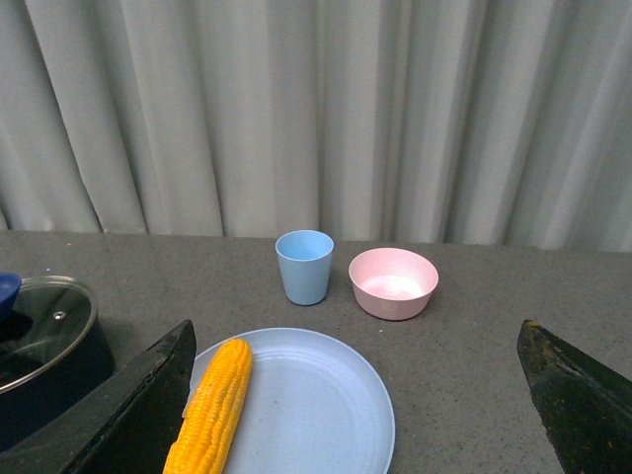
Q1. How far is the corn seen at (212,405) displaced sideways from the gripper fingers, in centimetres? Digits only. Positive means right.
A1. -10

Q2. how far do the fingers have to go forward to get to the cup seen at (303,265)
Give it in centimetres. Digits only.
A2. 34

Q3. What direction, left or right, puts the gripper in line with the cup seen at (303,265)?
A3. left

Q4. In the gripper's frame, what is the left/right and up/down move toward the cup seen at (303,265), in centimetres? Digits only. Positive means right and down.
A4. (-3, 20)

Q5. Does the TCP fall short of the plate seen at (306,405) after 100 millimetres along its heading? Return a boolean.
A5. true

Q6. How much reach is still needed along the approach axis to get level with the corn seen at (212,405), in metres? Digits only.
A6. 0.15

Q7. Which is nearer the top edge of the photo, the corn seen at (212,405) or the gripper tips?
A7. the gripper tips

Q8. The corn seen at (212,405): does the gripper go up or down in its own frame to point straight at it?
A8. down

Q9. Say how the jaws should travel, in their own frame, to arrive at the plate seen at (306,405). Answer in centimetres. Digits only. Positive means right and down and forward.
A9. (-2, 27, 18)

